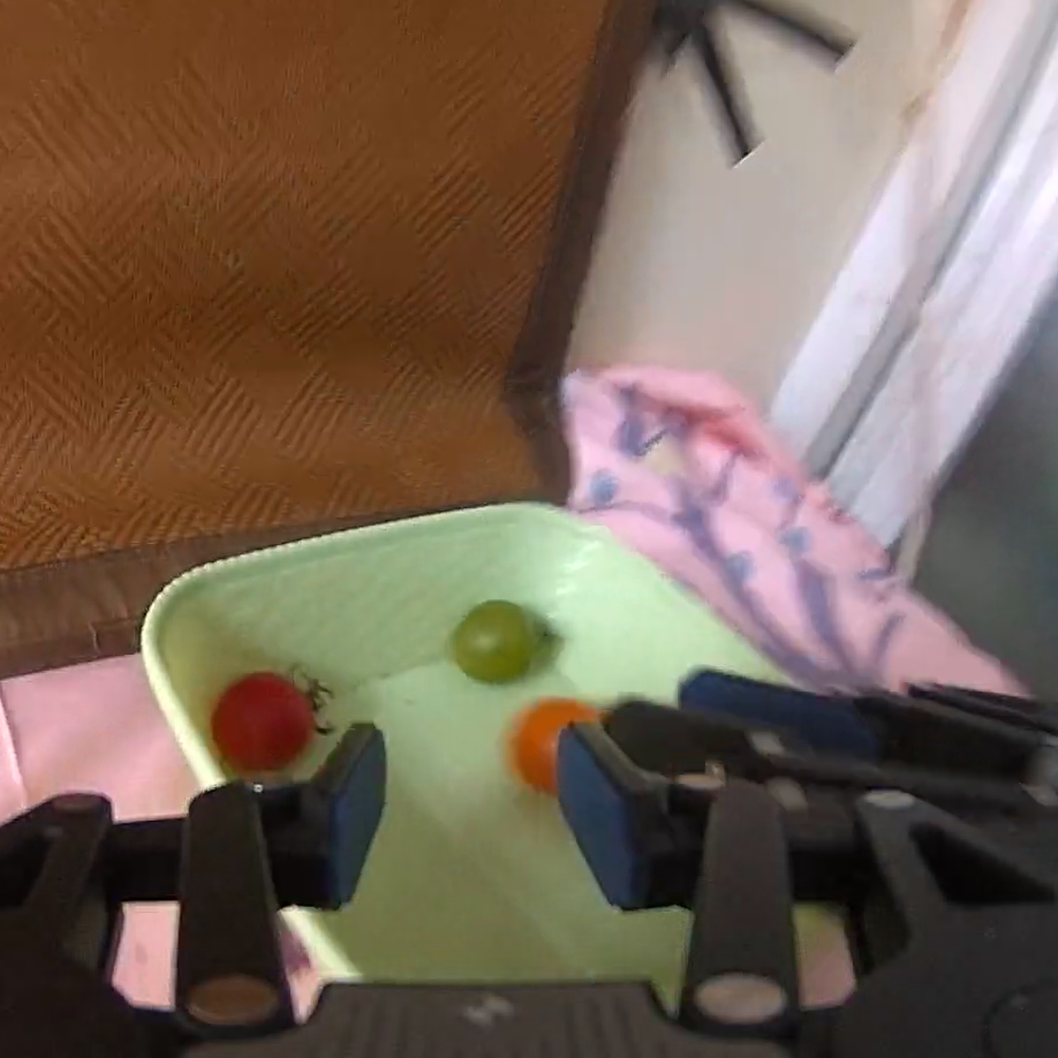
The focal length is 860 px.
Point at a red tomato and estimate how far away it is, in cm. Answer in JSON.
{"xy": [264, 720], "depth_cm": 22.4}
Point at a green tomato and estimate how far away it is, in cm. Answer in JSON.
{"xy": [495, 643], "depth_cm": 28.0}
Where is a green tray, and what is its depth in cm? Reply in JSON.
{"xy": [475, 882], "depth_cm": 23.2}
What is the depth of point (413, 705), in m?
0.275
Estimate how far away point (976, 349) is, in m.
0.470
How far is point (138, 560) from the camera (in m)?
0.278
